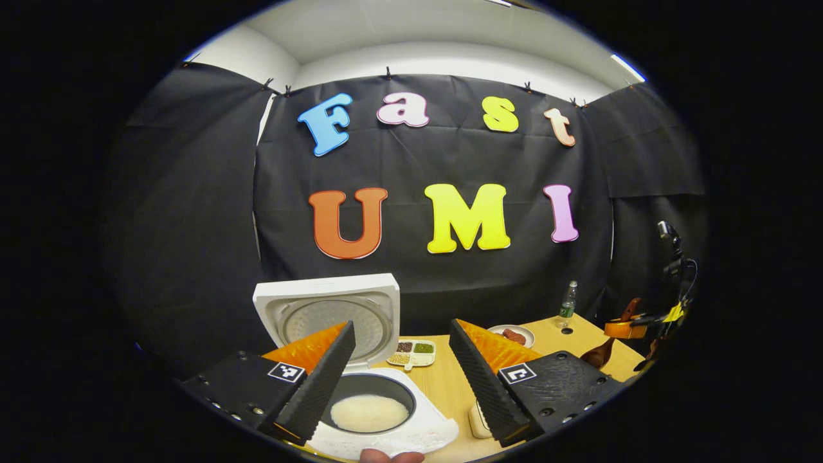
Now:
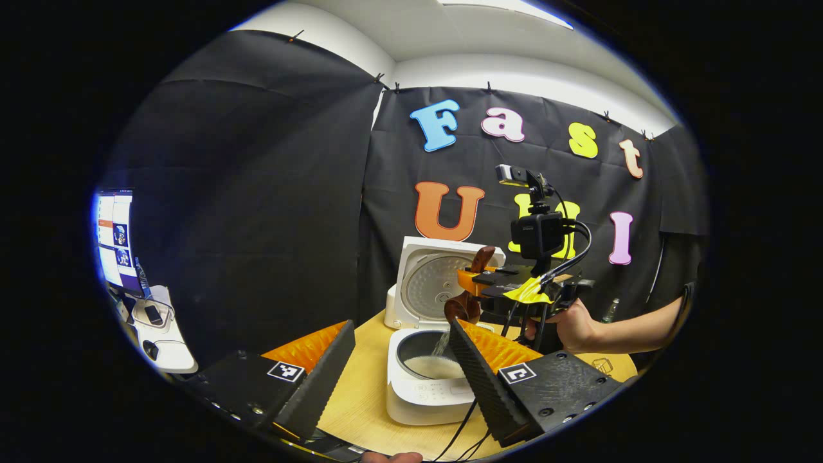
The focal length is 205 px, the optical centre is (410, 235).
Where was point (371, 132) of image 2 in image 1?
[258, 146]
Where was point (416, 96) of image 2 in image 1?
[307, 96]
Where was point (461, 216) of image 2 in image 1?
[365, 224]
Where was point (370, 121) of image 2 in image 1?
[256, 135]
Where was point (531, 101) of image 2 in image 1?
[437, 81]
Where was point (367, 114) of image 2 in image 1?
[251, 127]
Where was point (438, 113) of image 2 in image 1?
[329, 110]
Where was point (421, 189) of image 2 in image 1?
[315, 201]
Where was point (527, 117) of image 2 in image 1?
[432, 98]
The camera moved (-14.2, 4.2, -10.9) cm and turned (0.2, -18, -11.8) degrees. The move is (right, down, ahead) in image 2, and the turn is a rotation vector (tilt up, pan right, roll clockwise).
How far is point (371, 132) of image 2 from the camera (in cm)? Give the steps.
In image 1: (258, 146)
Lens distortion: too large to triangulate
Depth ≈ 93.8 cm
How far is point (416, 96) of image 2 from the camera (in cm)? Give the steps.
In image 1: (307, 96)
Lens distortion: too large to triangulate
Depth ≈ 89.1 cm
